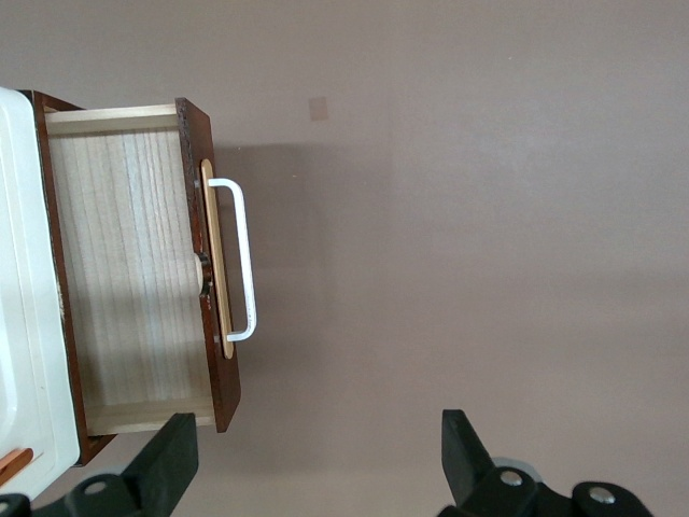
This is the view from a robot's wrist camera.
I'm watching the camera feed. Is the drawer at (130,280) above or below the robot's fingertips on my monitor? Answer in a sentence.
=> The drawer at (130,280) appears above the robot's fingertips in the image.
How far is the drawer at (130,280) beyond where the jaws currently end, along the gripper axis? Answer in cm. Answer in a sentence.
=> Only counting the approach direction, the drawer at (130,280) is forward of the fingertip plane by 26.6 centimetres.
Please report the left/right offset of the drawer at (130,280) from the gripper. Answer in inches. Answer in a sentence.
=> Measured sideways from the fingers, the position of the drawer at (130,280) is 8.2 inches left.
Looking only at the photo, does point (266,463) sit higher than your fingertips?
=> No.
